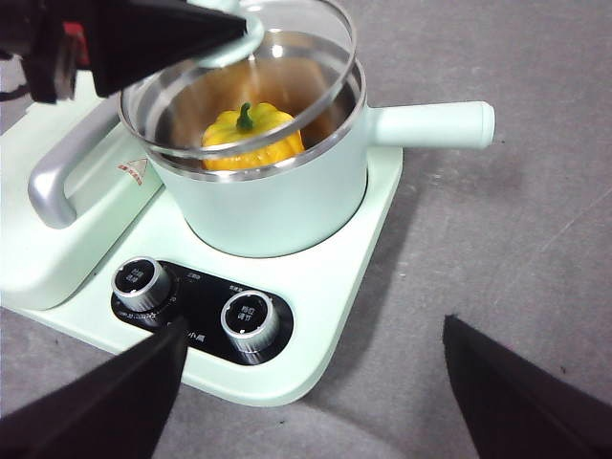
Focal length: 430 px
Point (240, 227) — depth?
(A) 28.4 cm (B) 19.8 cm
A
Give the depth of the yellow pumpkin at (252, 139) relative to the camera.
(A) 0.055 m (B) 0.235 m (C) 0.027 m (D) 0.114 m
B
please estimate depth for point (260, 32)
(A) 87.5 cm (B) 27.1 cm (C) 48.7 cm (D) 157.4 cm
B
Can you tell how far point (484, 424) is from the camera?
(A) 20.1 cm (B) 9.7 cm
B
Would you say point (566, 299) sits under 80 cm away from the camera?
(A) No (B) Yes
B
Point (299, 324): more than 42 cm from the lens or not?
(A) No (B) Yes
A
